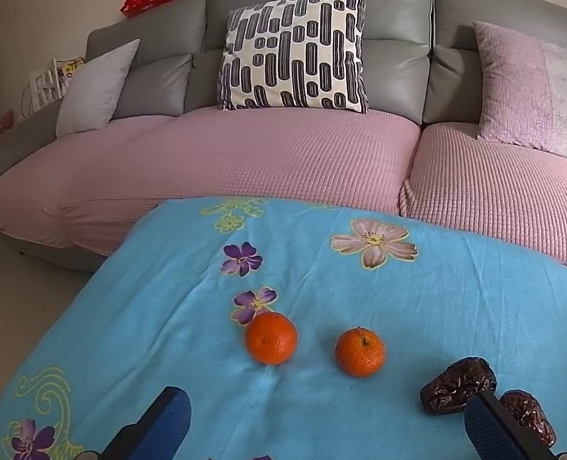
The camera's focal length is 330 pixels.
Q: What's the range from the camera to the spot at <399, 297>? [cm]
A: 26.5 cm.
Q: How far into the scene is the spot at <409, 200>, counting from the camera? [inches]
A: 18.0 in.
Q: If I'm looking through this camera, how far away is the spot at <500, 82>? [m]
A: 0.575 m.
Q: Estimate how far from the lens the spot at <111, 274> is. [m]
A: 0.322 m.
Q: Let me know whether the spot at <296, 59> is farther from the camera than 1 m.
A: No.
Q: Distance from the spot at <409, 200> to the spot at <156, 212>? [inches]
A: 14.0 in.
